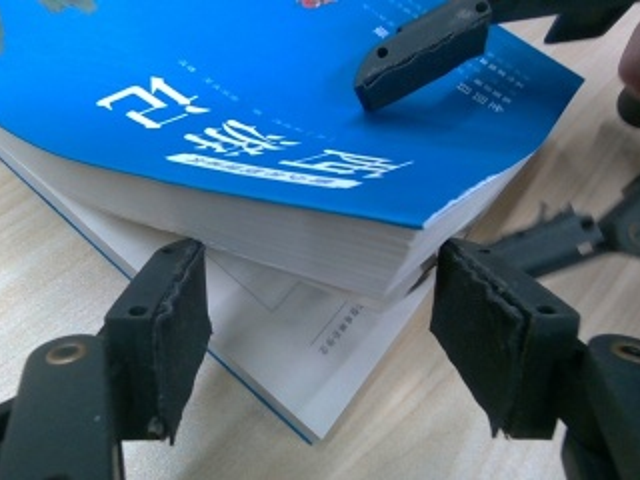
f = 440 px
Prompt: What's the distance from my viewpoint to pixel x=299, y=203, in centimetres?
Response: 7.7

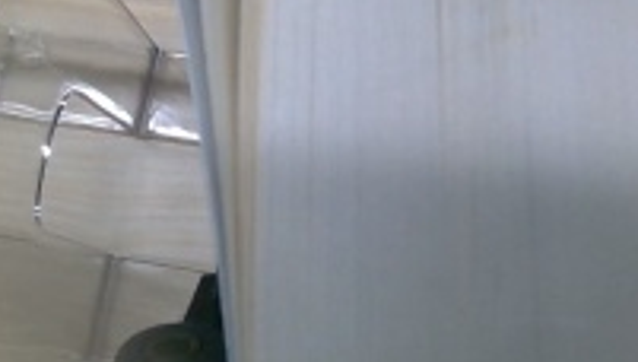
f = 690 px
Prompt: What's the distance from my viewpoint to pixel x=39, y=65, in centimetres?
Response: 32.8

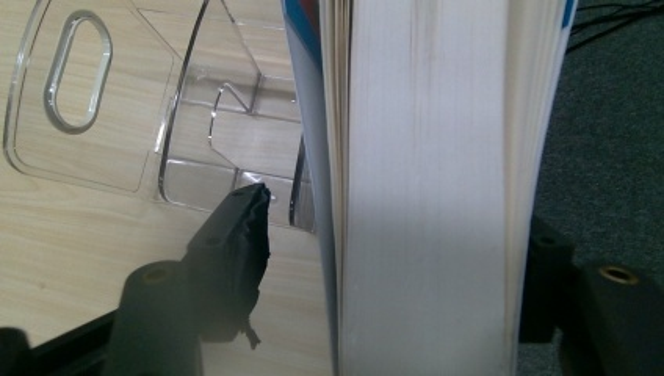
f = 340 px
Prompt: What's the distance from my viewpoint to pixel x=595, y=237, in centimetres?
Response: 90.7

